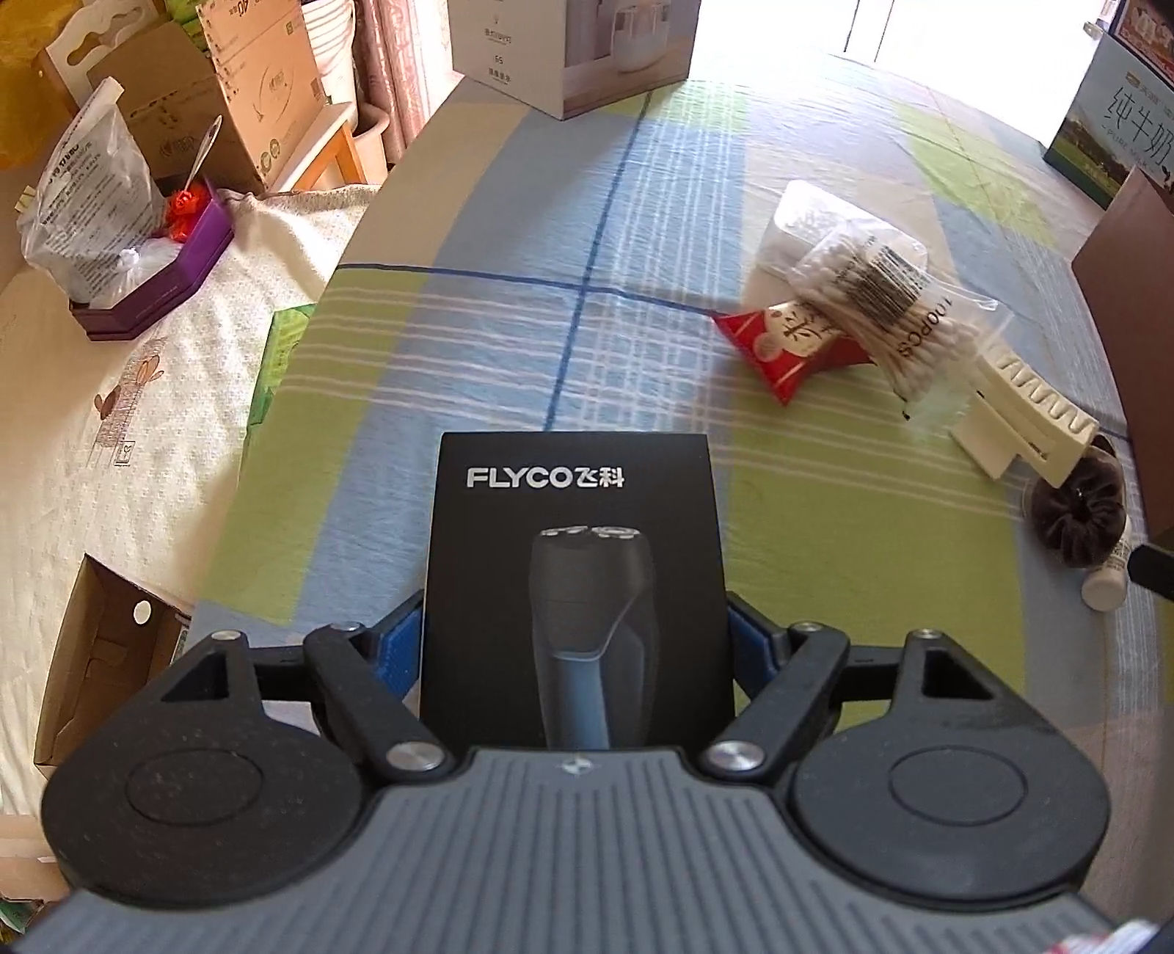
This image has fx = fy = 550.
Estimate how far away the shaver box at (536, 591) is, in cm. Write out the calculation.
Physical span: about 6.9 cm
Opposite edges: (425, 593), (723, 590)
Span in the image = sqrt((723 - 425)^2 + (593 - 590)^2) = 298 px
Distance = focal length * physical span / span in the image = 550 * 6.9 / 298 = 12.7 cm
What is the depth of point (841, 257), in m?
0.20
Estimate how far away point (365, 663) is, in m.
0.08
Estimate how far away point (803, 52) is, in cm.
40.8
